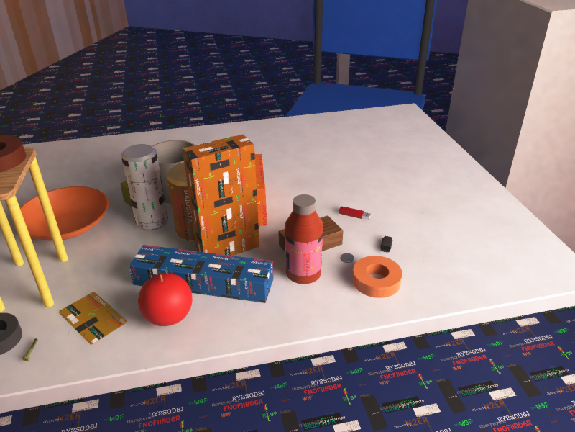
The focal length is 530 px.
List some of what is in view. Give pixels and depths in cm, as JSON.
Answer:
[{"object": "USB stick", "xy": [353, 212], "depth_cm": 88.5}, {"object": "can", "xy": [145, 186], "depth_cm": 81.5}, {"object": "plug", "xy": [386, 244], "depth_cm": 81.6}]

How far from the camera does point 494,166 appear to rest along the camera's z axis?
1.688 metres

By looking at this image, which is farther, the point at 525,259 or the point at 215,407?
the point at 215,407

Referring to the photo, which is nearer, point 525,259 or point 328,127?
point 525,259

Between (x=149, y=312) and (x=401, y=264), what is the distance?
368 mm

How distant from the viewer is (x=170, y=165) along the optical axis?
0.887m

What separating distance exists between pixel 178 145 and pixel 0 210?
324 millimetres

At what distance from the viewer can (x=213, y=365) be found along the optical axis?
0.656 m

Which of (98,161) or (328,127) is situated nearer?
(98,161)

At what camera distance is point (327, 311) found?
0.711m

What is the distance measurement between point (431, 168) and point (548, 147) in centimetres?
77.2

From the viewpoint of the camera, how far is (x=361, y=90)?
1.969 metres

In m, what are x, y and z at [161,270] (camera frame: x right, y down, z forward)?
(-0.174, 0.075, 0.730)

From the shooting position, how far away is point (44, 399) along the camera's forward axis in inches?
24.61

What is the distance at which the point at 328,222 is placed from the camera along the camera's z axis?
832 mm

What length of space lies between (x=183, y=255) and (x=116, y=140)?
488mm

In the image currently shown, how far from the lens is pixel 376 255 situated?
2.546 feet

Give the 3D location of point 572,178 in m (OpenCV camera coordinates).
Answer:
(0.907, -0.120, 1.686)
